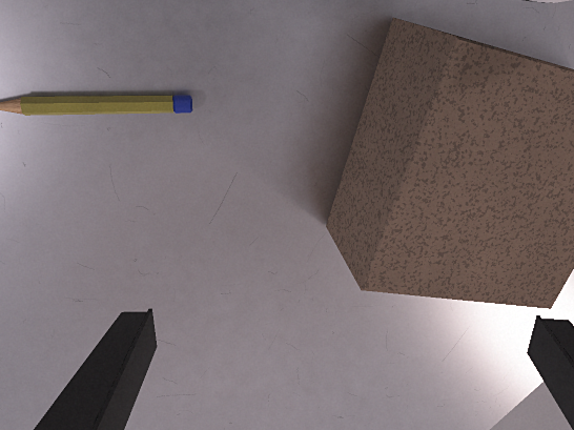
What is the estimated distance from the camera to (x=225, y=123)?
25.0 cm

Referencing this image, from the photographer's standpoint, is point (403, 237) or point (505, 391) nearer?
point (403, 237)

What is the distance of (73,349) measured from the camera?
294mm

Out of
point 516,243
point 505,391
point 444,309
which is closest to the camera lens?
point 516,243

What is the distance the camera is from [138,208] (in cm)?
26.2

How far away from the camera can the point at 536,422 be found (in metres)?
2.001

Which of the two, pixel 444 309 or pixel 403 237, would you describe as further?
pixel 444 309

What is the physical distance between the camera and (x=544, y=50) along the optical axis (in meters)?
0.266

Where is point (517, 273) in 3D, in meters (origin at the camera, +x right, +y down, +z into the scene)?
(0.115, 0.029, 0.248)

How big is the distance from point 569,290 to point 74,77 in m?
0.345

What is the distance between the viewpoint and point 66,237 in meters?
0.261

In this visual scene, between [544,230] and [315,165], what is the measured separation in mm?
118

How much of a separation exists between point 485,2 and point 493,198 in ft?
0.333

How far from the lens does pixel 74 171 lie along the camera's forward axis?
0.808 feet

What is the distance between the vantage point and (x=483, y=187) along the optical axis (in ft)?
0.722

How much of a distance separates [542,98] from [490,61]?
3.2 centimetres

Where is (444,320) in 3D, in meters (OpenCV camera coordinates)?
(0.108, 0.072, 0.344)
